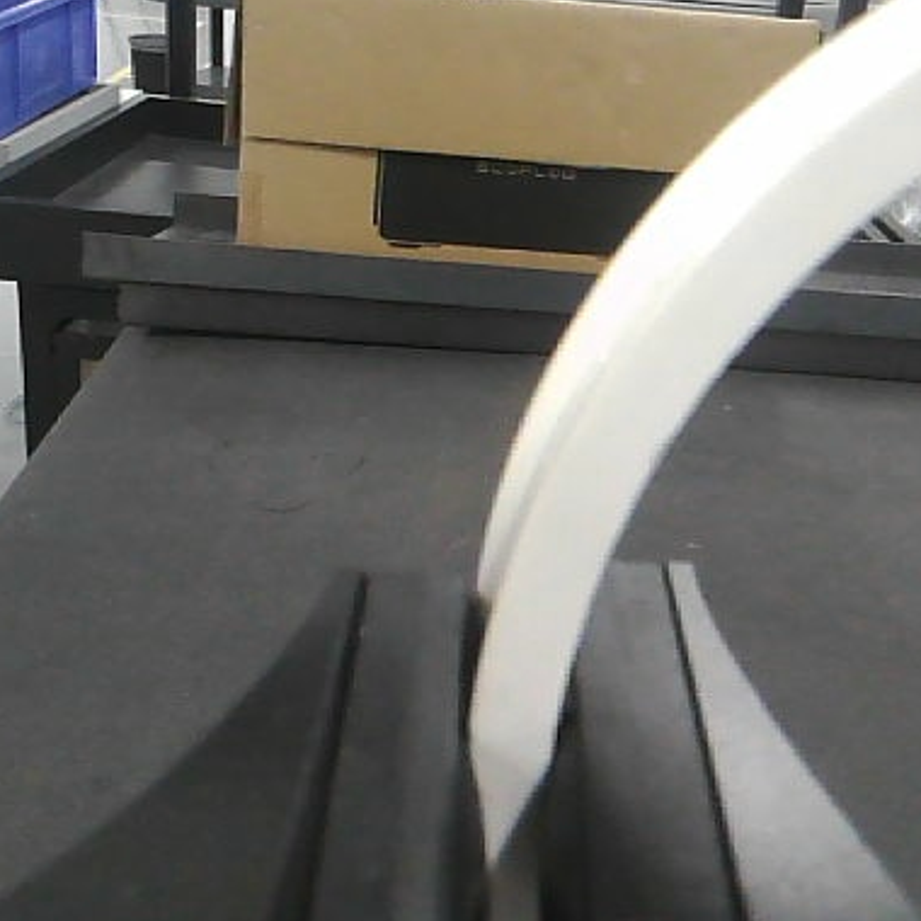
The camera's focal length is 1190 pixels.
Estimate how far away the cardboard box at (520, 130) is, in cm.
94.5
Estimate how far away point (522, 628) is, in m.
0.086
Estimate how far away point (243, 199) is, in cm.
95.8
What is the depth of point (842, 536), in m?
0.770
